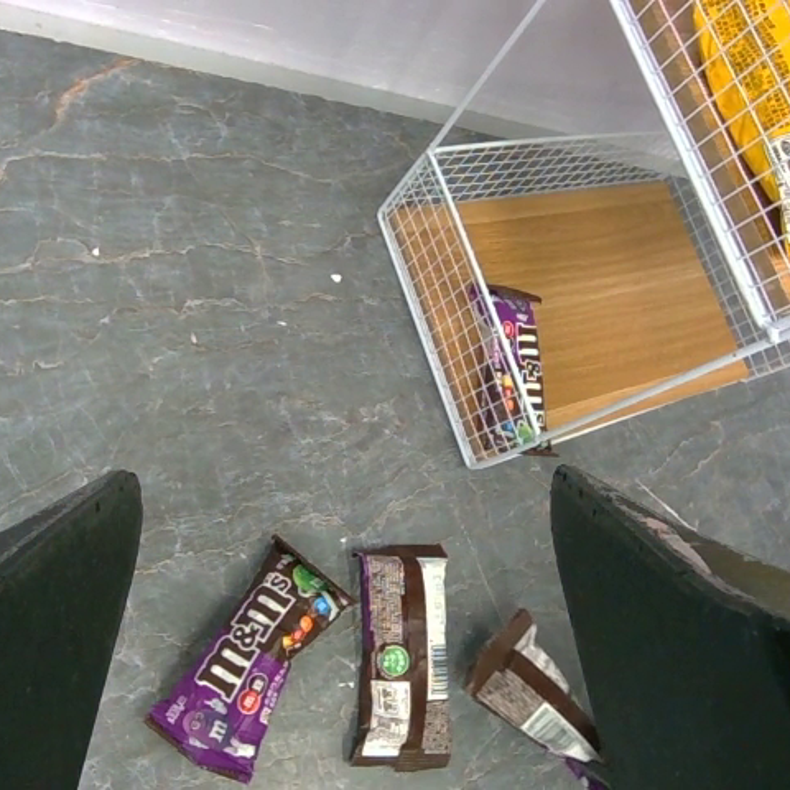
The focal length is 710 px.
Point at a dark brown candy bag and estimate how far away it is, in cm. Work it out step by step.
Pixel: (405, 723)
Edge pixels: (362, 658), (446, 658)
Apparent size = 446 - 362 = 84 px
True size ~ 5.0 cm
Depth = focal length * true size / apparent size = 710 * 5.0 / 84 = 42.3 cm
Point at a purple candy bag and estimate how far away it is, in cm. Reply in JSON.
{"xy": [211, 715], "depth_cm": 36.2}
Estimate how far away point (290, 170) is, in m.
0.506
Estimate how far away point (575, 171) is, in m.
0.595
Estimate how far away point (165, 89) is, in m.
0.487
